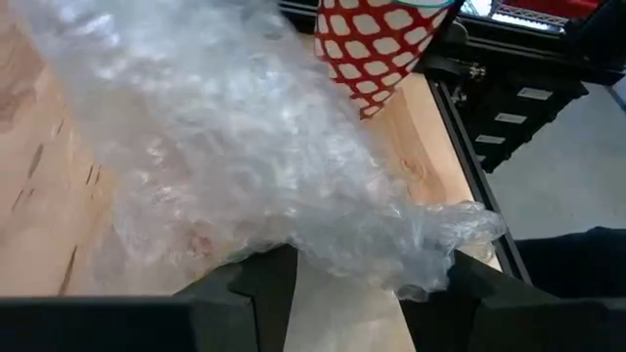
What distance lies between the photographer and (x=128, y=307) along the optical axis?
34 mm

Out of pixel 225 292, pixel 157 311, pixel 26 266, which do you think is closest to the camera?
pixel 157 311

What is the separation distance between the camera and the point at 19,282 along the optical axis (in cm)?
14.8

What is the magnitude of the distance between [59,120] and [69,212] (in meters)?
0.073

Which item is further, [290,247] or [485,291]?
[290,247]

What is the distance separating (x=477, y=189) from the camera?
256 mm

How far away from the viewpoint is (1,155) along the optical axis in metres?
0.182

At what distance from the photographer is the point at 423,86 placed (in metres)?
0.331

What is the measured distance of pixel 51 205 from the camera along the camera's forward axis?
0.564 feet

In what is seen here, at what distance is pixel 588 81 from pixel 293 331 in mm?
494

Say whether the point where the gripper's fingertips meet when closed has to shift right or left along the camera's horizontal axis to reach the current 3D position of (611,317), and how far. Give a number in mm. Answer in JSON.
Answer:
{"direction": "right", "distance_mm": 22}

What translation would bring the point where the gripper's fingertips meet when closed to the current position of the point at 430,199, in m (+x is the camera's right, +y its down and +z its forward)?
(0.077, -0.004, 0.131)

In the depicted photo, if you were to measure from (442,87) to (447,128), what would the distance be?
2.69 inches

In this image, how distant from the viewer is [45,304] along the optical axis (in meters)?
0.034

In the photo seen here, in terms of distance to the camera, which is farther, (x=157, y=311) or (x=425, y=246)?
(x=425, y=246)

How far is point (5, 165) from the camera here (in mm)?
179

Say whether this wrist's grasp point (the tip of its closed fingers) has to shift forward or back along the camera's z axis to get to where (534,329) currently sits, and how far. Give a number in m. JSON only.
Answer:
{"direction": "back", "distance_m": 0.066}

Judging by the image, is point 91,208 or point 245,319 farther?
point 91,208

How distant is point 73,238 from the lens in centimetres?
16.5

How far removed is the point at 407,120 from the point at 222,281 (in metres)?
0.260

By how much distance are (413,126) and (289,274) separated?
23.6 cm

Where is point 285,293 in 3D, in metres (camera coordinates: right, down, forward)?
(-0.008, 0.030, 0.083)

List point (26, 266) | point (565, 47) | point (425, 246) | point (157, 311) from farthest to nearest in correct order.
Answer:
point (565, 47) → point (26, 266) → point (425, 246) → point (157, 311)

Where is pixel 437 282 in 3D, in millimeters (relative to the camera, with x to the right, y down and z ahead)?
(27, 22, 70)

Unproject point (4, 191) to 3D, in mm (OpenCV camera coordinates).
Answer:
(-169, 6, 171)

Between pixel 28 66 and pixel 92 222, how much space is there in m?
0.144

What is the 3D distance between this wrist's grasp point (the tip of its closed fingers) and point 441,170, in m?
0.182
